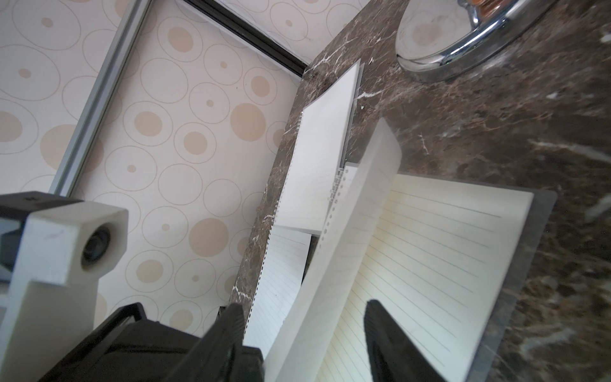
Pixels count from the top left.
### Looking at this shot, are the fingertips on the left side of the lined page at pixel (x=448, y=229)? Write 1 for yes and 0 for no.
1

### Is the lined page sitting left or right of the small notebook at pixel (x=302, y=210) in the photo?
right

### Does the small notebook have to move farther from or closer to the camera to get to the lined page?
closer

